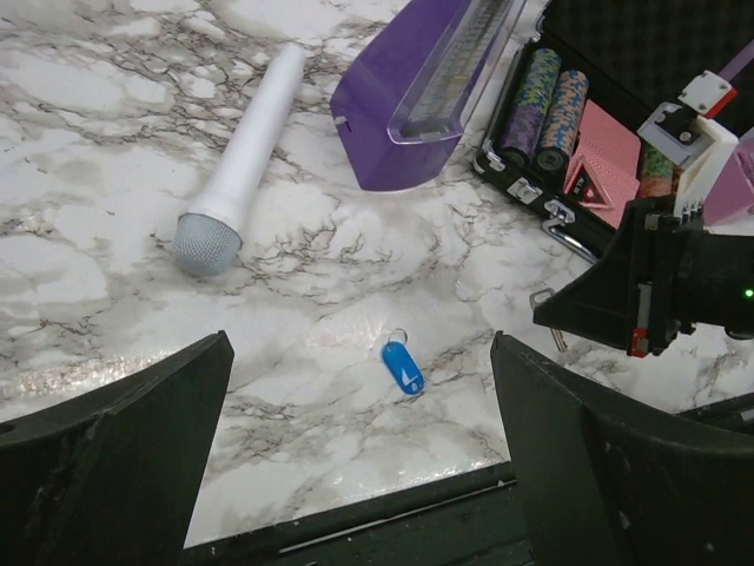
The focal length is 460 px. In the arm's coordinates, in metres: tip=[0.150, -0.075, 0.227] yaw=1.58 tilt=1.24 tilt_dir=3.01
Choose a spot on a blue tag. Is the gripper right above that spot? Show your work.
Blue tag: at (407, 374)
Where the gripper would land: (263, 405)
Error right in the picture ≈ 0.116 m
Error up in the picture ≈ 0.029 m
Picture right, in the arm's axes = (cos(yaw), sin(yaw)) = (cos(1.58), sin(1.58)) = (-0.009, 1.000)
Picture up, in the arm's axes = (-sin(yaw), cos(yaw)) = (-1.000, -0.009)
Move = error right · picture right + error up · picture up = 0.116 · (-0.009, 1.000) + 0.029 · (-1.000, -0.009) = (-0.030, 0.116) m
Target = tip + move = (0.150, -0.075) + (-0.030, 0.116) = (0.120, 0.041) m
Distance to move = √((-0.030)² + 0.116²) = 0.120 m
Lined up (within 0.02 m)? 0.120 ≥ 0.02, so no
